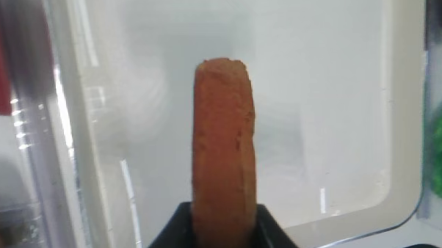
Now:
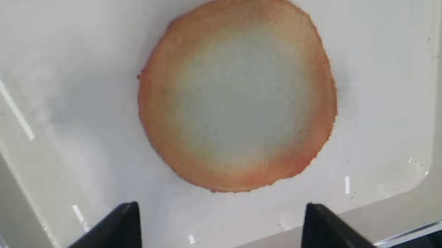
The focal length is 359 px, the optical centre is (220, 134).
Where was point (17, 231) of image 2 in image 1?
[90, 194]
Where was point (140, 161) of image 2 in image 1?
[182, 153]
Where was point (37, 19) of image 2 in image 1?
[135, 48]
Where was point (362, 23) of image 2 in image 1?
[336, 73]
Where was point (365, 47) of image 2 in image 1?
[339, 89]
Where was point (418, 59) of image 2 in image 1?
[375, 101]
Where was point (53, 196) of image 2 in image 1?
[117, 173]
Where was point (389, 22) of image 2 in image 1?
[354, 74]
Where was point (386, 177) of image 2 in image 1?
[359, 191]
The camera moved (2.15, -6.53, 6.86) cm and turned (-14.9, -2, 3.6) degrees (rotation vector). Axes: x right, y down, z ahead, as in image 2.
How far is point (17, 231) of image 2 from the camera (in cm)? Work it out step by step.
Same point in image 1: (90, 194)
Lens distortion: small
Without the rotation = (90, 194) rotated by (14.9, 2, -3.6) degrees = (107, 107)
Shift in y = 107 - 231 = -124 px
Pixels from centre = 107 - 134 = -27 px
Depth = (focal length * move down - pixels from centre * move ahead) / shift = (359 * (-6.53) - (-27) * 6.86) / (-124) = (-2344.27 - (-185.22)) / (-124) = -2159.05 / (-124) = 17.4 cm
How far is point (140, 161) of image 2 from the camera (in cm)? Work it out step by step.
Same point in image 1: (182, 153)
Lens distortion: small
Without the rotation = (182, 153) rotated by (14.9, 2, -3.6) degrees = (192, 61)
Shift in y = 61 - 161 = -100 px
Pixels from centre = 61 - 134 = -73 px
Depth = (focal length * move down - pixels from centre * move ahead) / shift = (359 * (-6.53) - (-73) * 6.86) / (-100) = (-2344.27 - (-500.78)) / (-100) = -1843.49 / (-100) = 18.4 cm
